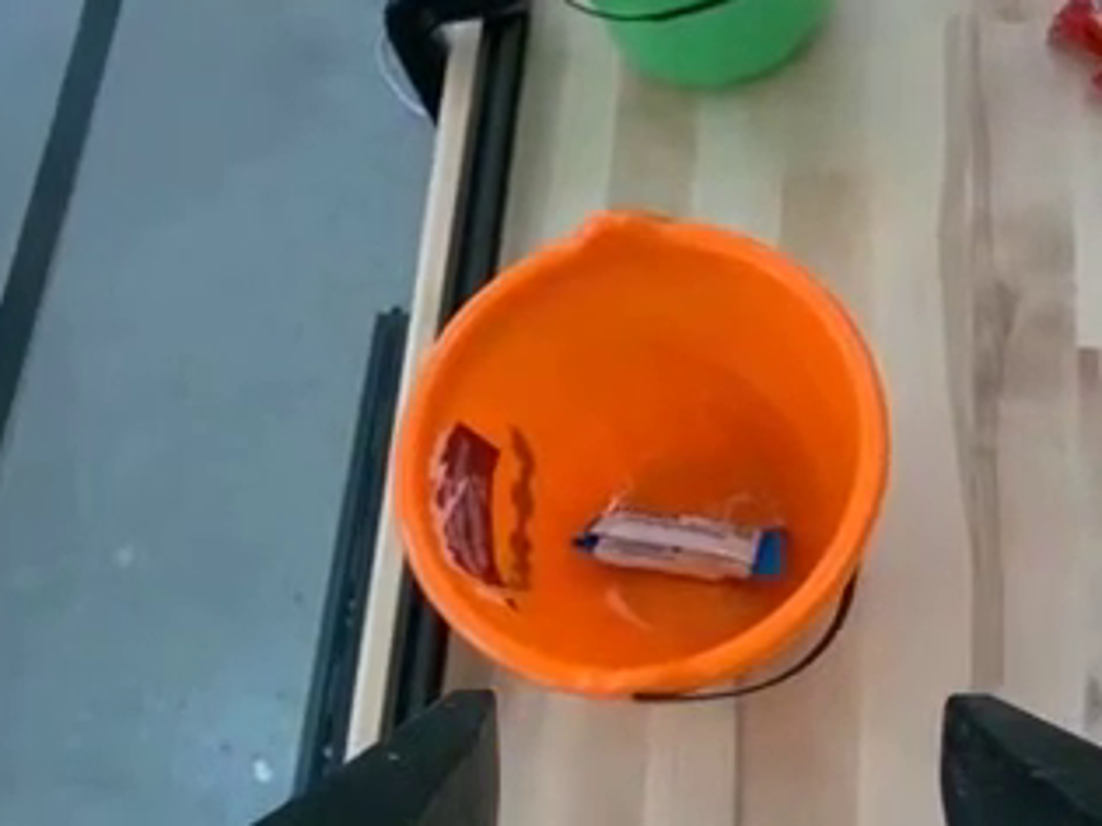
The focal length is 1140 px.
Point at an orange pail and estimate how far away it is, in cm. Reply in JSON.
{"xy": [648, 428], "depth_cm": 49.1}
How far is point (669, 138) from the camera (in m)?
0.569
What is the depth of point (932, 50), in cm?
55.1
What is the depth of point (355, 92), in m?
1.722
